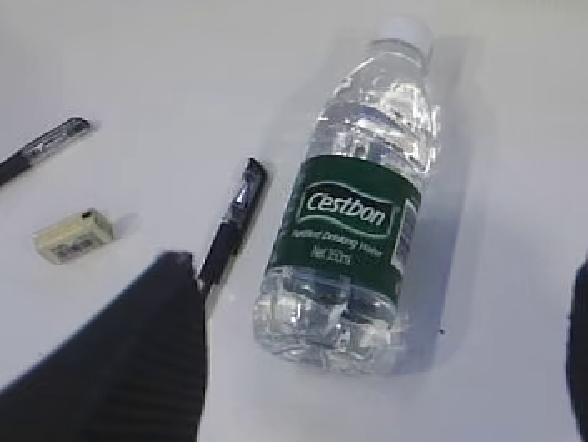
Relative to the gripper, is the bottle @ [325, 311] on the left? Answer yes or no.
yes
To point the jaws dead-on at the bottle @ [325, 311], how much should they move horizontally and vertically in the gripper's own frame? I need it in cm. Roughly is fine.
left by 2 cm / down by 14 cm
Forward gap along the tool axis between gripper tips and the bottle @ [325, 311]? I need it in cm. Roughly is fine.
roughly 17 cm
